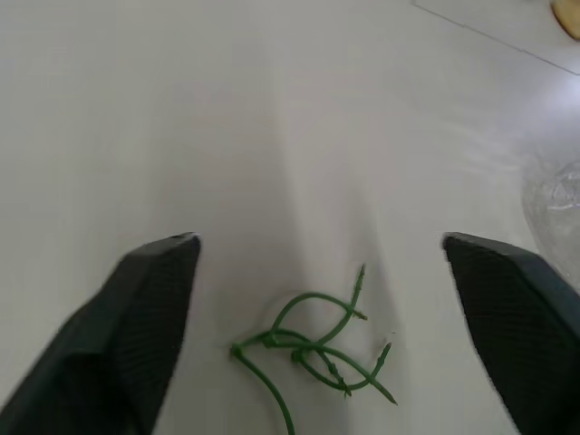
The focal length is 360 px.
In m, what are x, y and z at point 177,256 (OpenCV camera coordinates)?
(-0.026, 0.009, 0.083)

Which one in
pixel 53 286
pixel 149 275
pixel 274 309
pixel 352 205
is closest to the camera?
pixel 149 275

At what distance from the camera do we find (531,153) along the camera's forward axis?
0.266 m

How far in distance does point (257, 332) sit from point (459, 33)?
11.55 inches

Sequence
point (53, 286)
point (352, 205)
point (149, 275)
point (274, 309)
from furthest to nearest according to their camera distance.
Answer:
point (352, 205)
point (274, 309)
point (53, 286)
point (149, 275)

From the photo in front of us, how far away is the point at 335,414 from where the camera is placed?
12.2cm

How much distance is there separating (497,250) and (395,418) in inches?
3.48

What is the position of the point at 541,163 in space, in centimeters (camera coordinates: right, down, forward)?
(19.0, -4.1, 26.7)

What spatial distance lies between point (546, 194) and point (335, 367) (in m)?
0.219

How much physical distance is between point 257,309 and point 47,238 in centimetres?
6.7

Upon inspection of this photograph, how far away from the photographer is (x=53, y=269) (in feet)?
0.323

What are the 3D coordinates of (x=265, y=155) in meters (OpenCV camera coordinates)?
(-0.010, -0.026, 0.150)

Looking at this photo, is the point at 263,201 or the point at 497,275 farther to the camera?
the point at 263,201

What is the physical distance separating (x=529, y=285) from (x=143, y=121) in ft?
0.410

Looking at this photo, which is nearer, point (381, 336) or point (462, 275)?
point (462, 275)

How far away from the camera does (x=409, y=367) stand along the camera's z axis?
0.142 m

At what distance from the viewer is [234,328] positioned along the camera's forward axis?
0.378 feet

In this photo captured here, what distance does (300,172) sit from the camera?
0.155m

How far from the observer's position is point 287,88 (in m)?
0.170

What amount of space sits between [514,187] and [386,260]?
5.41 inches

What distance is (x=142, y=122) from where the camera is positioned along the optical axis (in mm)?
128

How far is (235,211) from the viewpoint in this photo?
0.132 metres

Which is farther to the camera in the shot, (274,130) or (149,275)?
(274,130)
